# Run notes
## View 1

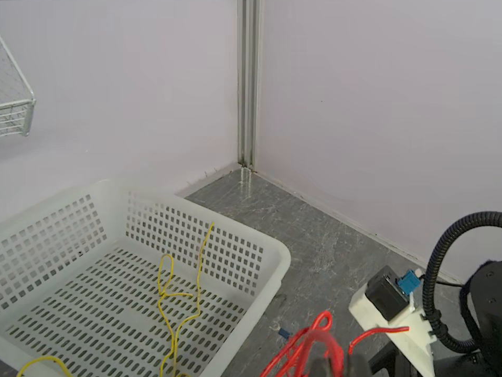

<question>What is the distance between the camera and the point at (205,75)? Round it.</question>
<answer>29 in.</answer>
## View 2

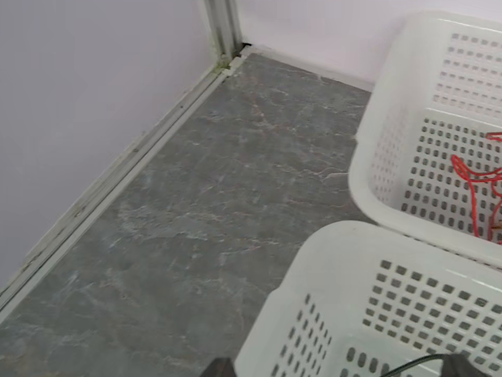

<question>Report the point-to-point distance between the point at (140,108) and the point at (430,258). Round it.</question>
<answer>15 in.</answer>
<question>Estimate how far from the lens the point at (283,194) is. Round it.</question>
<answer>15 in.</answer>
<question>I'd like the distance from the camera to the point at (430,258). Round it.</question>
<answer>8 in.</answer>
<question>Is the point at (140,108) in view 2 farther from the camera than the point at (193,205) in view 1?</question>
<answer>No.</answer>
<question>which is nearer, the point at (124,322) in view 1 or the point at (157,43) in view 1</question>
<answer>The point at (124,322) in view 1.</answer>
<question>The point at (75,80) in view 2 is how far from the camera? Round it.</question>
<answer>16 in.</answer>
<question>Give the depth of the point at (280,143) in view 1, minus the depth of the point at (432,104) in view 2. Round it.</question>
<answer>17 in.</answer>
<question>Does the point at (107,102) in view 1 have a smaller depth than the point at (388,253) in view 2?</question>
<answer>No.</answer>
